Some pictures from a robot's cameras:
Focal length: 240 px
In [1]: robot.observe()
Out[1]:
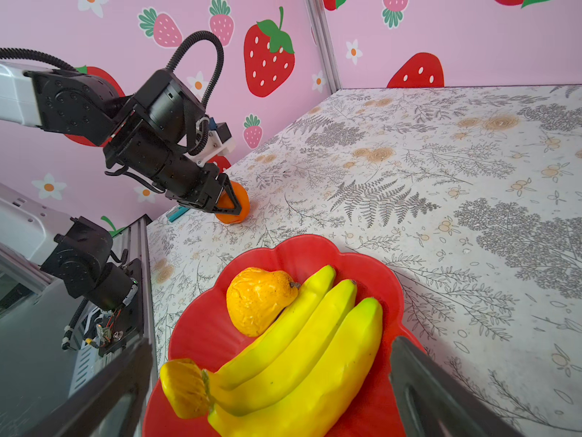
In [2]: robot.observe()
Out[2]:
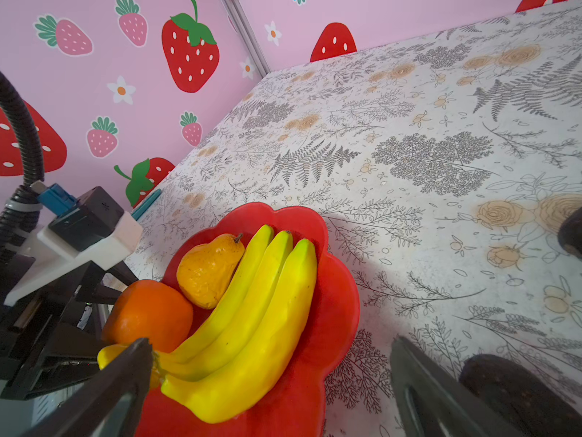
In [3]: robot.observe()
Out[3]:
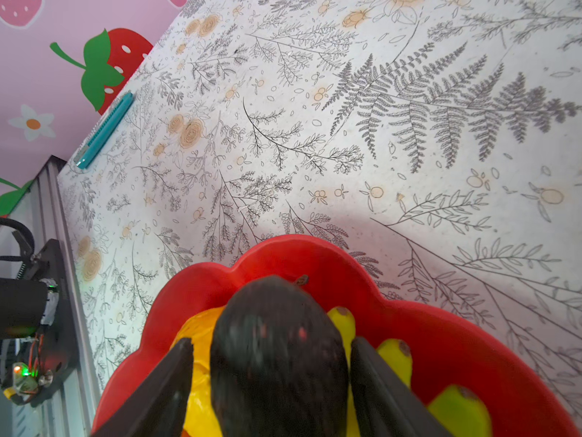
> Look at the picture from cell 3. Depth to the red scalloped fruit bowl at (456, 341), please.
roughly 0.104 meters
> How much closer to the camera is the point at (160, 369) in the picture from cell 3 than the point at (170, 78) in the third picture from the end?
0.202 meters
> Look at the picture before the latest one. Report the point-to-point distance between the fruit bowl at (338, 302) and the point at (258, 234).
roughly 0.109 meters
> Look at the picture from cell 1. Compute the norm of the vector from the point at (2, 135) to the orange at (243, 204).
roughly 0.555 meters
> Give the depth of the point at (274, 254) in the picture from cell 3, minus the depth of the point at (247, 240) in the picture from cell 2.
-0.153 meters
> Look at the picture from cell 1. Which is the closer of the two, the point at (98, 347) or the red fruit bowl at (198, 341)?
the red fruit bowl at (198, 341)
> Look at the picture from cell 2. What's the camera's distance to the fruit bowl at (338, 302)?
roughly 0.192 meters
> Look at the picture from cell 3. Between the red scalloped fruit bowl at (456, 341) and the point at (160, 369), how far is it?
roughly 0.110 meters
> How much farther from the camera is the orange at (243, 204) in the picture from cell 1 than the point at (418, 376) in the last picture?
0.326 meters
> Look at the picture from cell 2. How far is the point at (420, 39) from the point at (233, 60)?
roughly 0.551 meters
